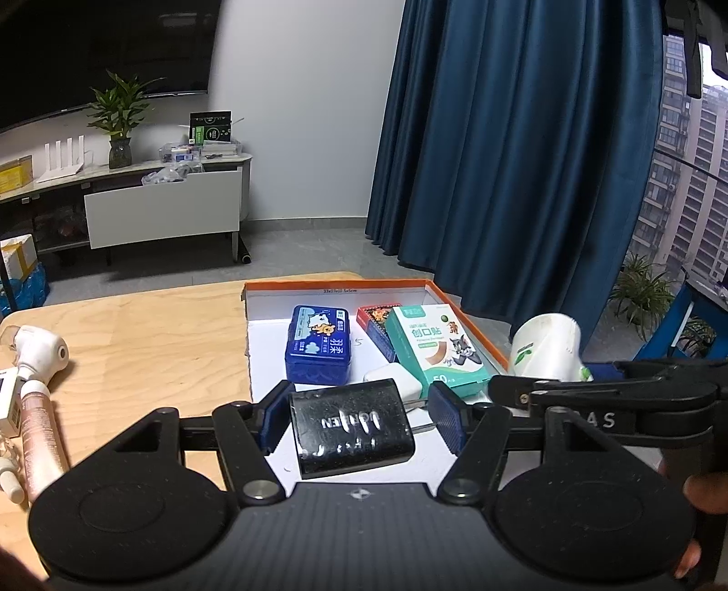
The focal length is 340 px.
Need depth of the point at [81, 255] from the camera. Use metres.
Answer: Approximately 1.23 m
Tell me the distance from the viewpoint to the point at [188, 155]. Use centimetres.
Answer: Approximately 109 cm
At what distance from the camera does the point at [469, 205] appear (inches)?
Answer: Approximately 48 in
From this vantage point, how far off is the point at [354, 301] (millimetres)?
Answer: Approximately 398 mm
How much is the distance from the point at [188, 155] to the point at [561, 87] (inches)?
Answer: Approximately 53 in
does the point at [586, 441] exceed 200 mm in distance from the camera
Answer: No
